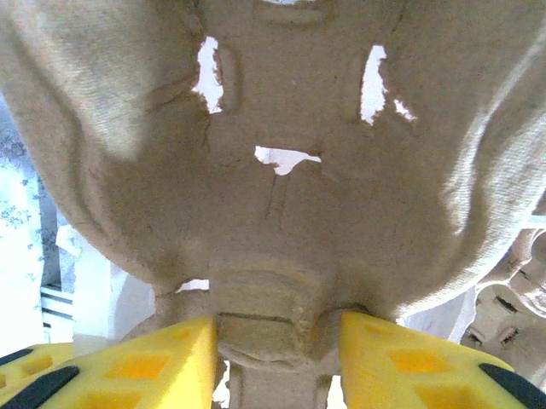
1. What distance along the pointing axis separates the jaws from the pulp cup carrier located at (273, 170)? Use a full sentence.
For the fingertips to be even with the pulp cup carrier located at (273, 170), the arm must advance 3.1 centimeters.
2. How far is the pulp cup carrier located at (273, 170) from the tool's pointing line, up or down, in the wrist camera image? Use a full sentence.
Seen from the wrist camera, the pulp cup carrier located at (273, 170) sits off the gripper axis vertically, at 3.6 centimeters up.
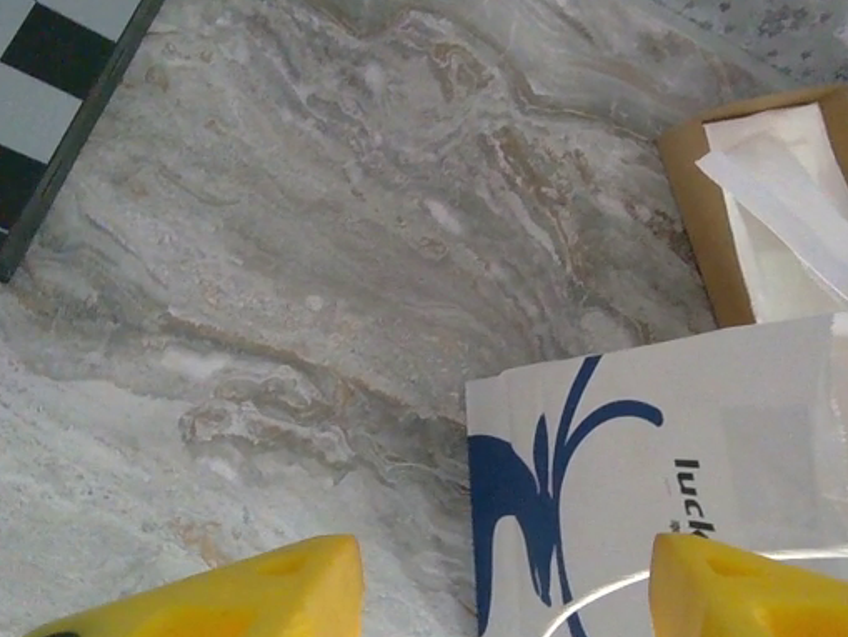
3. What distance along the pointing axis separates the jaws from the bag located at (757, 509)? Use a full sentence.
For the fingertips to be even with the bag located at (757, 509), the arm must advance 11.0 centimeters.
